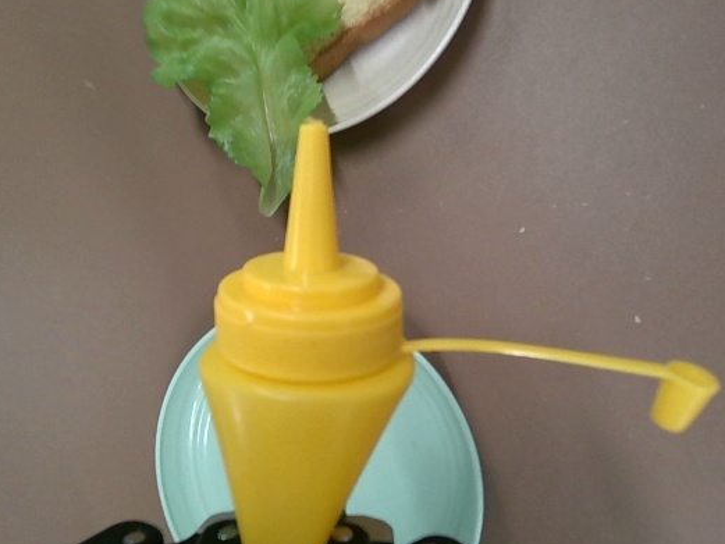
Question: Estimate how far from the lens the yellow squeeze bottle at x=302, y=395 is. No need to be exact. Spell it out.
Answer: nine centimetres

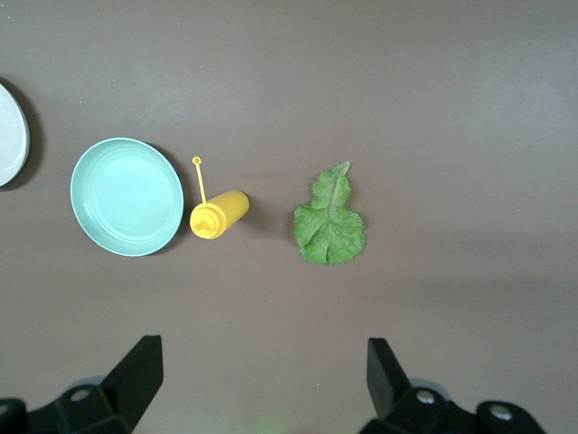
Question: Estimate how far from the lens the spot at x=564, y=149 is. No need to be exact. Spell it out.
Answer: fifty-one centimetres

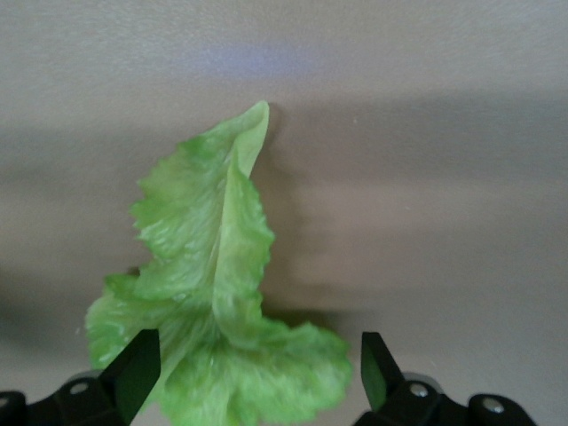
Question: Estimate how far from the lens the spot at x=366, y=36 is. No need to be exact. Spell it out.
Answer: twelve centimetres

